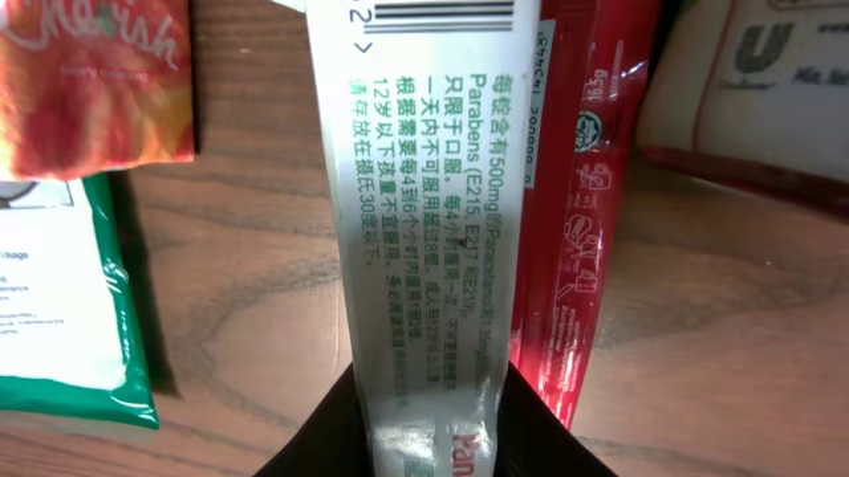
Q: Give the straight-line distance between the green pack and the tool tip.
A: About 12.7 cm.
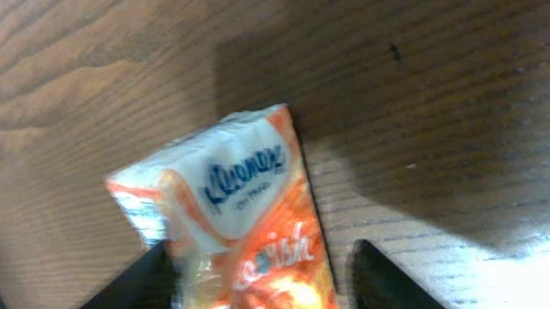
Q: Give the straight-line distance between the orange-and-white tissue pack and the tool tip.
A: About 2.2 cm.
